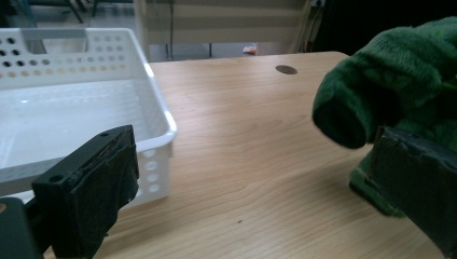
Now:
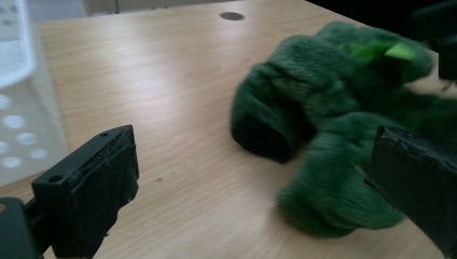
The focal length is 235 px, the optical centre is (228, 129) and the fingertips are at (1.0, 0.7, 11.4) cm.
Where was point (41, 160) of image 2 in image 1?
[153, 193]
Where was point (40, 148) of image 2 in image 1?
[157, 184]
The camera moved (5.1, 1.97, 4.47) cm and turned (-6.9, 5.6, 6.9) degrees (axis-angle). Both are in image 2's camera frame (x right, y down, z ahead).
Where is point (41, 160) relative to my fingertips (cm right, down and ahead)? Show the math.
Same point in image 1: (153, 193)
Lens distortion: small
Without the rotation = (153, 193) rotated by (6.9, -5.6, -6.9) degrees = (136, 175)
Shift in x = 136 - 41 = 95 px
Pixels from centre = 136 - 228 = -92 px
Depth = (focal length * move right - pixels from centre * move ahead) / shift = (235 * 5.1 - (-92) * 4.47) / 95 = (1198.5 - (-411.24)) / 95 = 1609.74 / 95 = 16.9 cm
Right of the camera ~ -13.6 cm
Down from the camera ~ 2.2 cm
Offset = (right, down, depth) - fingertips = (-13.6, 2.2, 16.9) - (1.0, 0.7, 11.4) = (-14.6, 1.5, 5.5) cm
Between the fingers? no
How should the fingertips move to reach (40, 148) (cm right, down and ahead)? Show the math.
Same point in image 1: (157, 184)
Lens distortion: small
Without the rotation = (157, 184) rotated by (6.9, -5.6, -6.9) degrees = (139, 166)
Shift in x = 139 - 40 = 99 px
Pixels from centre = 139 - 228 = -89 px
Depth = (focal length * move right - pixels from centre * move ahead) / shift = (235 * 5.1 - (-89) * 4.47) / 99 = (1198.5 - (-397.83)) / 99 = 1596.33 / 99 = 16.1 cm
Right of the camera = (x - centre x) * depth / focal length = (40 - 228) * 16.1 / 235 = -12.9 cm
Down from the camera = (y - centre y) * depth / focal length = (148 - 129) * 16.1 / 235 = 1.3 cm
Offset = (right, down, depth) - fingertips = (-12.9, 1.3, 16.1) - (1.0, 0.7, 11.4) = (-13.9, 0.6, 4.7) cm
Between the fingers? no
